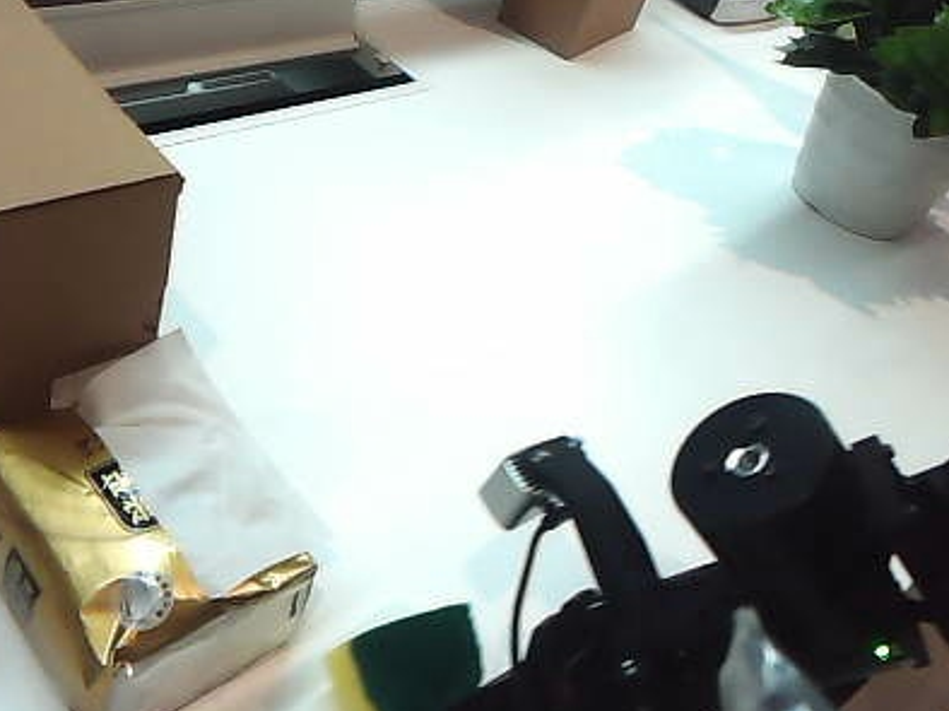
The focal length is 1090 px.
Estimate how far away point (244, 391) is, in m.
0.627
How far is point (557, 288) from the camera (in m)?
0.800
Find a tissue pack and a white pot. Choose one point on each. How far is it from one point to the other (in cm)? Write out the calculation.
Tissue pack: at (109, 603), depth ~ 43.5 cm
White pot: at (870, 177), depth ~ 96.4 cm
Difference in the image plane ~ 54.0 cm
Depth difference = 96.4 - 43.5 = 52.9 cm
Distance = sqrt(difference in the image plane**2 + depth difference**2) = sqrt(54.0**2 + 52.9**2) = 75.6 cm
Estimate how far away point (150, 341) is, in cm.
53.3
